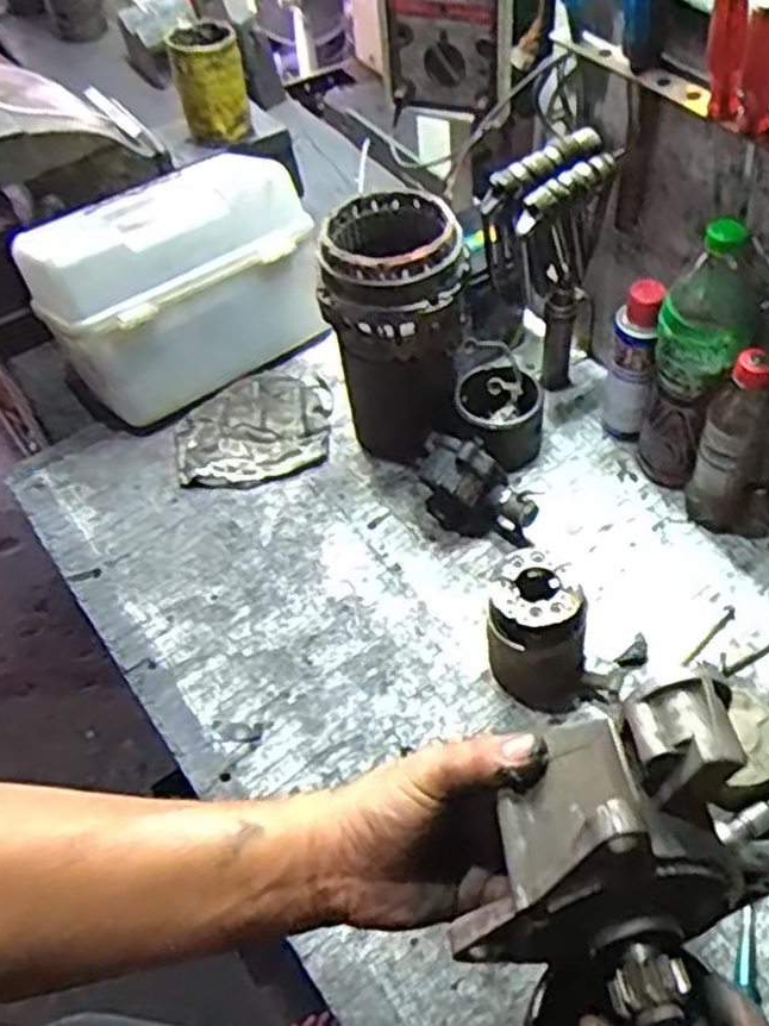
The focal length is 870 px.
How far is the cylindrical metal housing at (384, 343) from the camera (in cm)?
82.9
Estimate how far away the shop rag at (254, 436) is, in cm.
90.2
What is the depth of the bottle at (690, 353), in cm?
76.6
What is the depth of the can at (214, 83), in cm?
100.2
